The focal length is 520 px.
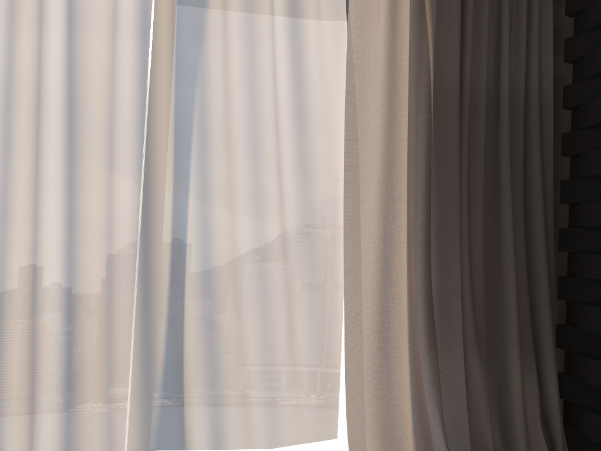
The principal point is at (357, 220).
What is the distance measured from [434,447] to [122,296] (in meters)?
1.17

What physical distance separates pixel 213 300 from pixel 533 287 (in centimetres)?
129

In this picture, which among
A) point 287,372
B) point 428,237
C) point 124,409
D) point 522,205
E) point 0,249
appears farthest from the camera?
point 522,205

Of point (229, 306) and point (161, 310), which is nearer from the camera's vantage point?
point (161, 310)

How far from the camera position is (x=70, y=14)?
1469 millimetres

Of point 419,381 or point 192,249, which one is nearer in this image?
point 192,249

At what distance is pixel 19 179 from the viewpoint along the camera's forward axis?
4.45ft

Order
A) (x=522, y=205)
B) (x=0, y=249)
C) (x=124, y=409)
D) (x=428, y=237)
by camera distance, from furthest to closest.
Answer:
(x=522, y=205), (x=428, y=237), (x=124, y=409), (x=0, y=249)

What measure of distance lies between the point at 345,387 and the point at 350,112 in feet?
3.22

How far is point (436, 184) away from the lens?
199 cm

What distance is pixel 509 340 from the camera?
198 centimetres

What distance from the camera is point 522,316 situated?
6.83ft

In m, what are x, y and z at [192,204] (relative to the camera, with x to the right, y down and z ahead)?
(-0.53, -0.05, 1.65)

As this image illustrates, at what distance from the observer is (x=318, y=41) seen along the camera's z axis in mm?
1810

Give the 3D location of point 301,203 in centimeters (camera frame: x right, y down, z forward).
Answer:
(-20, -6, 181)

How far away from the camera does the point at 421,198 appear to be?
1874mm

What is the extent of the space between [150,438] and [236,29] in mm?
1311

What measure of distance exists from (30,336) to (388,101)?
136 cm

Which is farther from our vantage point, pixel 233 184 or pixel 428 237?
pixel 428 237

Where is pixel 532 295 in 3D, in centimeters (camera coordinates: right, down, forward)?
(73, 31, 215)

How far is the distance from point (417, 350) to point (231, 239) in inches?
31.3

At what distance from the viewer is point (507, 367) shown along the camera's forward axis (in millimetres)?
1975

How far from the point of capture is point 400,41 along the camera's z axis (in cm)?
191
